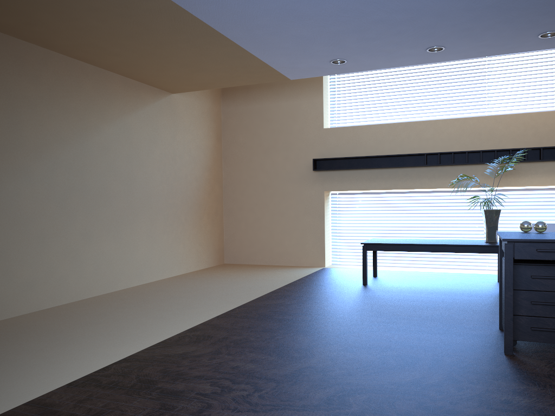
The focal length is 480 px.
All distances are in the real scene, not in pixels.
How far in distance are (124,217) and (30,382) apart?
382 cm

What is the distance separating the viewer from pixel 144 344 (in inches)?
161

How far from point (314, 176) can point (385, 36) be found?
3726 mm

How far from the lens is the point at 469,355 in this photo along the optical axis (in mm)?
3676

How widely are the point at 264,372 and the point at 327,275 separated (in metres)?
4.49

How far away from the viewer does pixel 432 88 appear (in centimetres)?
833

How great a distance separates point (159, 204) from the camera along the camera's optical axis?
7.61m

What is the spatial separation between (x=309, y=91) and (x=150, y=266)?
422cm

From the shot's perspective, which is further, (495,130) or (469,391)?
(495,130)

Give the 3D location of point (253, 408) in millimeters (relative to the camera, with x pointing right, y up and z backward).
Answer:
(-140, -1086, -2780)

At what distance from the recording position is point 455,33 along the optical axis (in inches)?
208

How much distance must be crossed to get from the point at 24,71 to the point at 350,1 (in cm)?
361

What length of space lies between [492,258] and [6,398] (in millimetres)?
7373

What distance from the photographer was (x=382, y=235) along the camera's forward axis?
8773 mm

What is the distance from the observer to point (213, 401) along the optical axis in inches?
114

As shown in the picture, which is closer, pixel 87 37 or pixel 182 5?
pixel 182 5

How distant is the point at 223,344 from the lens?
13.3 ft

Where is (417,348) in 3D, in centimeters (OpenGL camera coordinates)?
(113, -103, -388)

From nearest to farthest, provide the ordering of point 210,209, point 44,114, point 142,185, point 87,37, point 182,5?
1. point 182,5
2. point 87,37
3. point 44,114
4. point 142,185
5. point 210,209

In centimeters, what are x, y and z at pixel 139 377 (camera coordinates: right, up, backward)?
(-95, -108, -330)

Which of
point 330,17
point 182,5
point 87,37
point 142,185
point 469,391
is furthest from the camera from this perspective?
point 142,185

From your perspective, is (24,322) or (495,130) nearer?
(24,322)

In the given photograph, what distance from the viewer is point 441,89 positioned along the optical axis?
829 cm
